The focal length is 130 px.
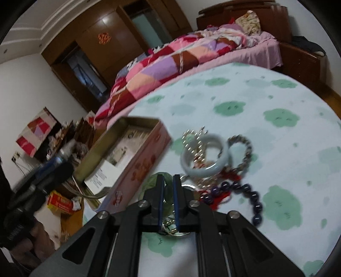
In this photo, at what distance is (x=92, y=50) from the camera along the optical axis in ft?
7.057

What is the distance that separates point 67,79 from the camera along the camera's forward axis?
2436 mm

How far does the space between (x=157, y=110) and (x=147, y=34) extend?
404.8 centimetres

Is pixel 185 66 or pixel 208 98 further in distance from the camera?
pixel 185 66

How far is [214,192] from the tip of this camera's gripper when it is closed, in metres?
0.066

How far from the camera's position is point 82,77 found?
3.301m

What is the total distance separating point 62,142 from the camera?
1.492 m

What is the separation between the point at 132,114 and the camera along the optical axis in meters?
0.399

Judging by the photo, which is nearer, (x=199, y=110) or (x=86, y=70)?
(x=199, y=110)

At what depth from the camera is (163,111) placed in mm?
330

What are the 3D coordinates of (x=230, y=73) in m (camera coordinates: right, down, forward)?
(0.181, -0.204, 0.298)

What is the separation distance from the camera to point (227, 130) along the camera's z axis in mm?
205

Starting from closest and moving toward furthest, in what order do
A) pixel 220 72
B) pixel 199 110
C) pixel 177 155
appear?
pixel 177 155, pixel 199 110, pixel 220 72

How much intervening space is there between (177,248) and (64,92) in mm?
3627

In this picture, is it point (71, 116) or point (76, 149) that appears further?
point (71, 116)

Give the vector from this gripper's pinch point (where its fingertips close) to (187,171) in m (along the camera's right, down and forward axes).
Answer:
(0.027, -0.002, 0.042)

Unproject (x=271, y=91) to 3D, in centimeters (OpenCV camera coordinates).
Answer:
(22.7, -11.8, 19.5)

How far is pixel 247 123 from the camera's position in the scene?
0.191m

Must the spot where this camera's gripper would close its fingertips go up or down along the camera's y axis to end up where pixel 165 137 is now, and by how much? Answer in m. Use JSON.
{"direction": "up", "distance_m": 0.052}

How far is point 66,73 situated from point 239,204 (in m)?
4.313

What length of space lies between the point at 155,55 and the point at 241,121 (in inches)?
46.04

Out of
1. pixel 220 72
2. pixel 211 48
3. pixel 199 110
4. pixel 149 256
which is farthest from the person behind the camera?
pixel 211 48

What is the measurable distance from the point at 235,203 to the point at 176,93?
32.5 cm

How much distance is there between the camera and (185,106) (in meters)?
0.303

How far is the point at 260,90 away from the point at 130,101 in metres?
0.830

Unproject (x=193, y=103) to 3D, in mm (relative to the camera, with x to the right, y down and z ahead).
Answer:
(64, -102, 299)

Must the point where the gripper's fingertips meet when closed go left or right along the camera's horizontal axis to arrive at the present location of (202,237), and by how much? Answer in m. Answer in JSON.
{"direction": "right", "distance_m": 0.017}
